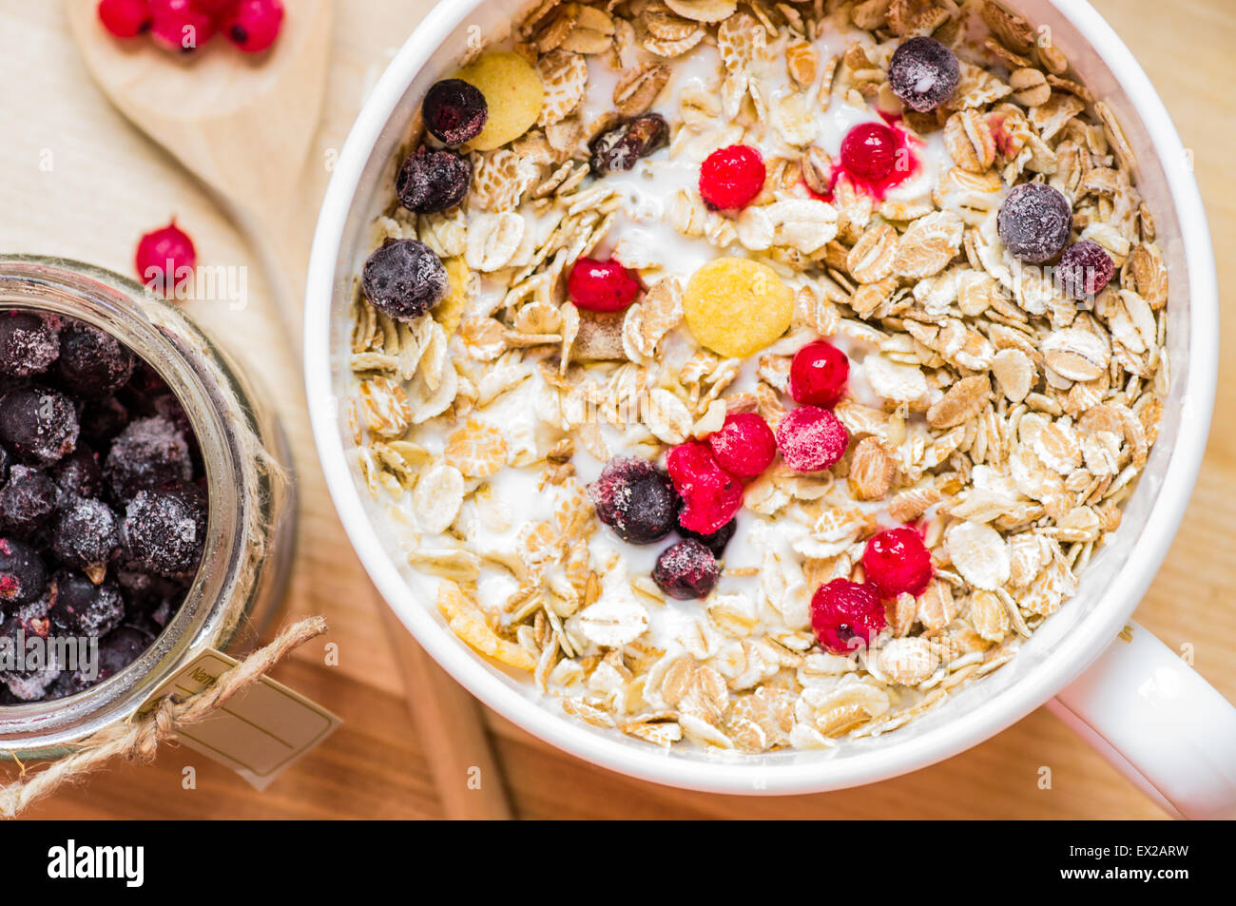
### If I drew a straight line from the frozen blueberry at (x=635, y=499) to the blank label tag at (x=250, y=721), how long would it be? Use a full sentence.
The actual distance between the frozen blueberry at (x=635, y=499) and the blank label tag at (x=250, y=721) is close to 6.0 cm.

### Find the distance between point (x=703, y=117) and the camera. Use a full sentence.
In this image, the depth of point (x=703, y=117) is roughly 22.0 cm.

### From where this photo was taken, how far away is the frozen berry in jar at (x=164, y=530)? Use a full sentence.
The depth of the frozen berry in jar at (x=164, y=530) is 21.0 cm.

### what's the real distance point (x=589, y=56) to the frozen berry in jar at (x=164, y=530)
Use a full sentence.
From point (x=589, y=56) to the frozen berry in jar at (x=164, y=530) it is 8.3 cm.

